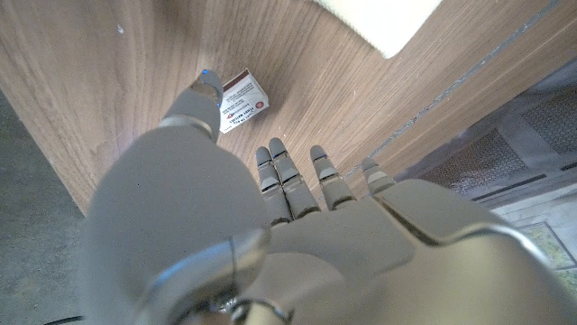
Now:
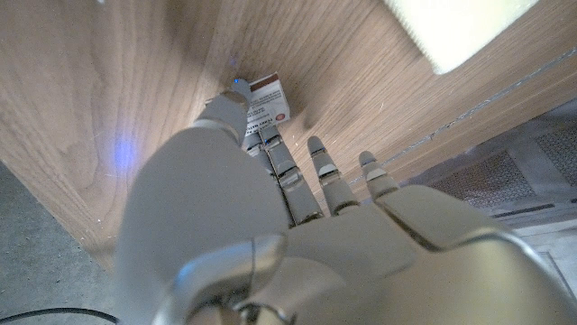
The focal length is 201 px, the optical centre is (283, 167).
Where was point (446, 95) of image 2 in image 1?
[414, 79]
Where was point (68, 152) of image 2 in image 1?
[97, 151]
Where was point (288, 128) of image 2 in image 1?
[273, 120]
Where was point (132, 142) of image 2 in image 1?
hidden
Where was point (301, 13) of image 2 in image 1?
[264, 22]
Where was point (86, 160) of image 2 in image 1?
[111, 158]
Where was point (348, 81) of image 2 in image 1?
[316, 74]
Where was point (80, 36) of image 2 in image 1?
[107, 57]
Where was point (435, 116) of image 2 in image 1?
[410, 99]
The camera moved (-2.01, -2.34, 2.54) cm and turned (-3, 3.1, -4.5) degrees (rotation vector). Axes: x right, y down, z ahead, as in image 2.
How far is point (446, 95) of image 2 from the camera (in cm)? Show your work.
Same point in image 1: (414, 79)
Lens distortion: small, but non-square pixels can throw off triangulation
Estimated depth ≈ 18.5 cm
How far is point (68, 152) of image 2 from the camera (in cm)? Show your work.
Same point in image 1: (97, 151)
Lens distortion: small
Without the rotation = (97, 151) rotated by (3, -3.1, 4.5) degrees = (77, 123)
Disparity in y = 123 − 152 = -29 px
Pixels from centre = 123 − 167 = -44 px
Depth = (focal length × move down − pixels from centre × move ahead) ÷ disparity = (201 × (-2.34) − (-44) × 2.54) ÷ (-29) = (-470.34 − (-111.76)) ÷ (-29) = -358.58 ÷ (-29) = 12.4 cm
